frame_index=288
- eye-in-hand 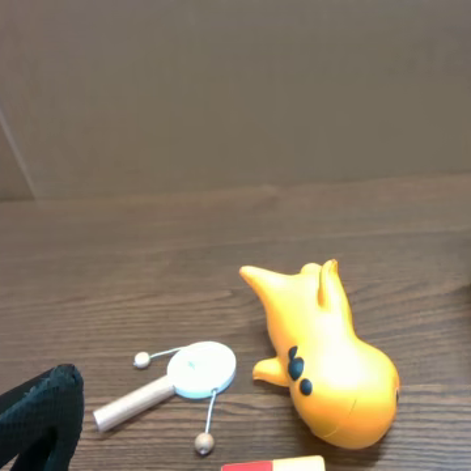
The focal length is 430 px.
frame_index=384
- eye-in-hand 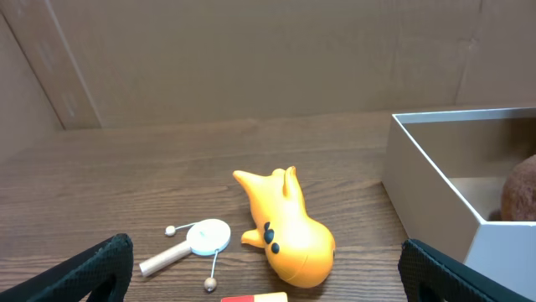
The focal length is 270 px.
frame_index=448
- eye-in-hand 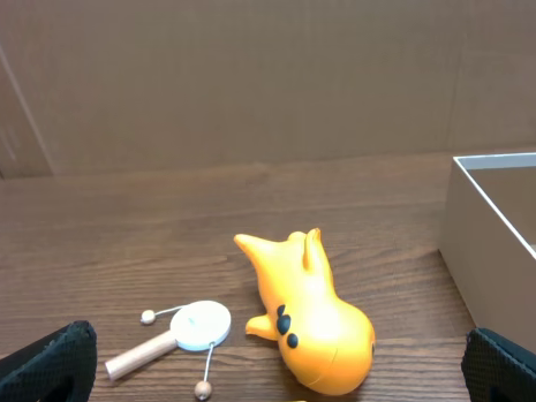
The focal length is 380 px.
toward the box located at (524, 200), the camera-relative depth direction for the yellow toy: farther
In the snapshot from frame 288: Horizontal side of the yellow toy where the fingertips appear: left
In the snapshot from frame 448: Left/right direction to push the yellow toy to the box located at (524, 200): right.
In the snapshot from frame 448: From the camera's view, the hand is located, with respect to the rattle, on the right.
